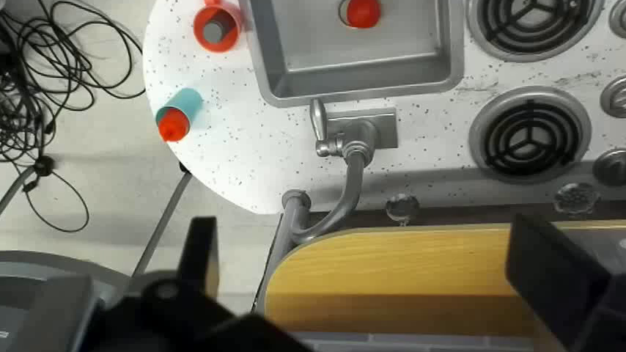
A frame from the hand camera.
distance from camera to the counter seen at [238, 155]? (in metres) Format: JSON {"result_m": 0.765}
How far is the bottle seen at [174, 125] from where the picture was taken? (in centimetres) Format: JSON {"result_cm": 64.8}
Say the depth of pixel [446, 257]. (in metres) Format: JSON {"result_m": 0.485}
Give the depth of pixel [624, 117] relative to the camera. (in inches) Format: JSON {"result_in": 25.8}
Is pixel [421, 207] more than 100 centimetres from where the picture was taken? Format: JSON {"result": false}
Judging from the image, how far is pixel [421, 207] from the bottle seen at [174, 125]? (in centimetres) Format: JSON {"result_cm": 34.8}
